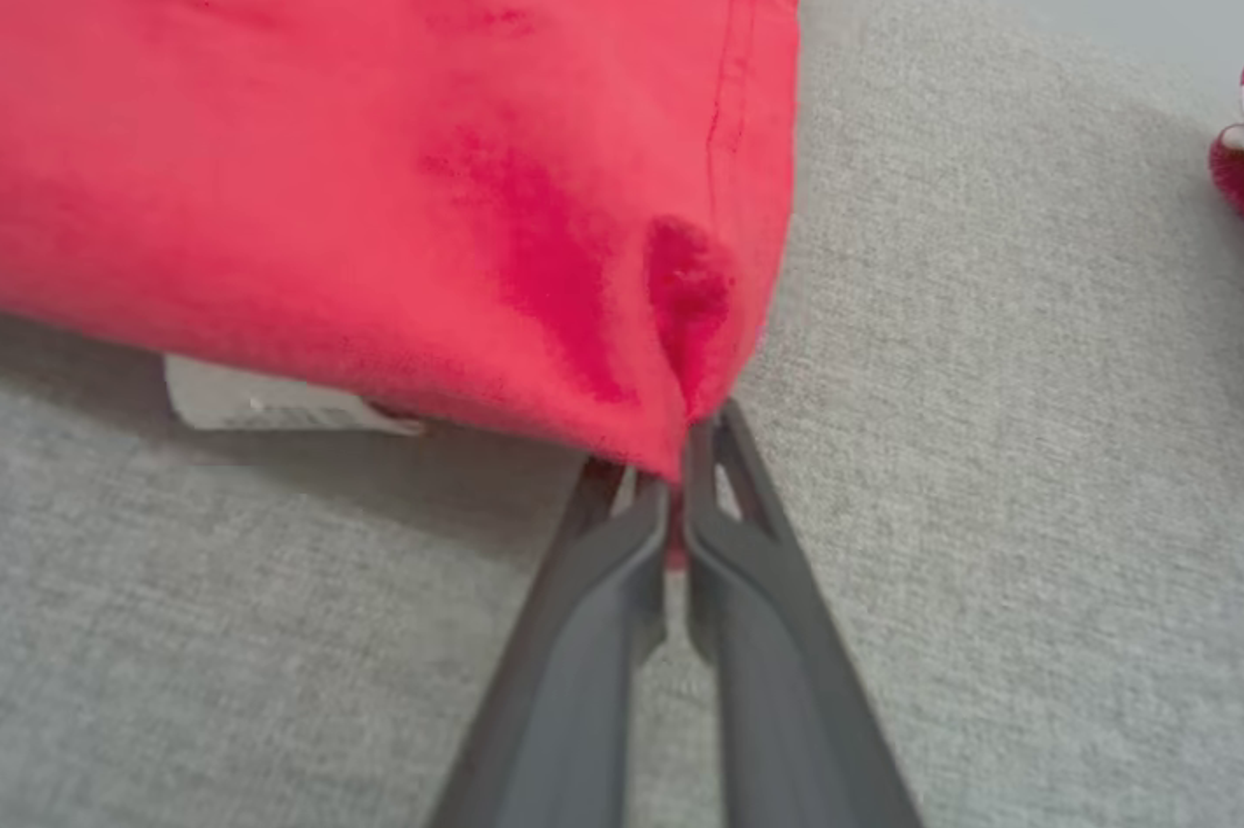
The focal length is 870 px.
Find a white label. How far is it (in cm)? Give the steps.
Pixel: (226, 398)
Endpoints: (168, 388), (389, 433)
Apparent span = sqrt((389 - 168)^2 + (433 - 388)^2) = 226 px
Actual span ≈ 3.0 cm
Distance = focal length * actual span / apparent span = 870 * 3.0 / 226 = 11.5 cm
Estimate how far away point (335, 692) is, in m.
0.105
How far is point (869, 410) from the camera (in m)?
0.152
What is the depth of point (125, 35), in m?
0.145
